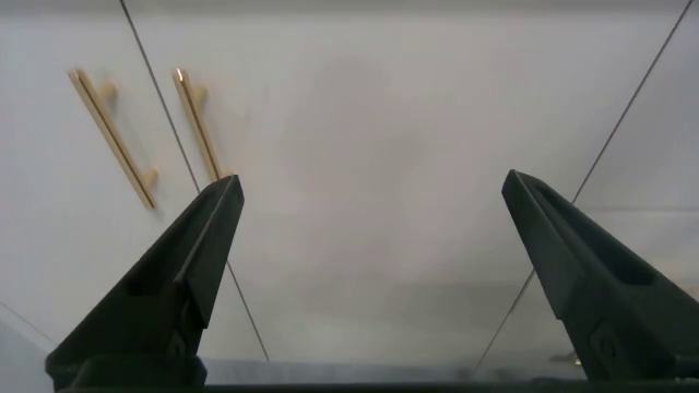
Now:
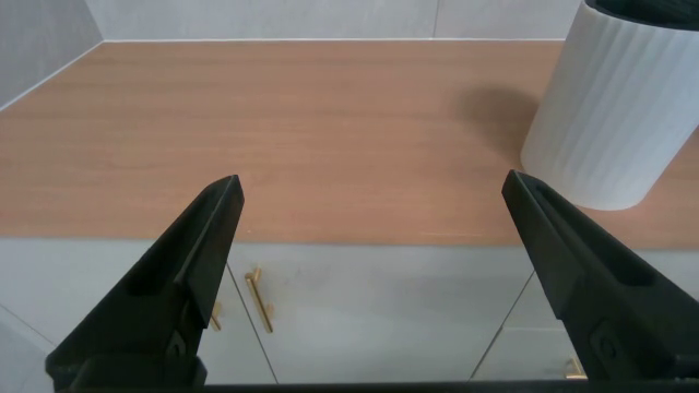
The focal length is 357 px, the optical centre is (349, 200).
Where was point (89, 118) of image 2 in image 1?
out of view
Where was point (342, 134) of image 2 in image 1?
out of view
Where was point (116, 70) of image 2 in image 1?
out of view
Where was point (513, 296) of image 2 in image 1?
[606, 146]
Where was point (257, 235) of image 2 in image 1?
out of view
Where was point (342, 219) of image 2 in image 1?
out of view
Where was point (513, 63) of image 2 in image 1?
out of view
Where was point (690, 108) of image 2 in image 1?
out of view
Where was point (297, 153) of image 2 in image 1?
out of view
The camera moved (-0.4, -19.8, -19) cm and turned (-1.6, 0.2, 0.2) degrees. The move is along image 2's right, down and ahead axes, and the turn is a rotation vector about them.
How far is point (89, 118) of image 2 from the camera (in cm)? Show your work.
Match in image 1: out of view, so can't triangulate
Depth by eye: about 59.0 cm
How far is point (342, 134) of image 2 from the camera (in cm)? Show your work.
Match in image 1: out of view, so can't triangulate
Depth by eye: about 54.7 cm
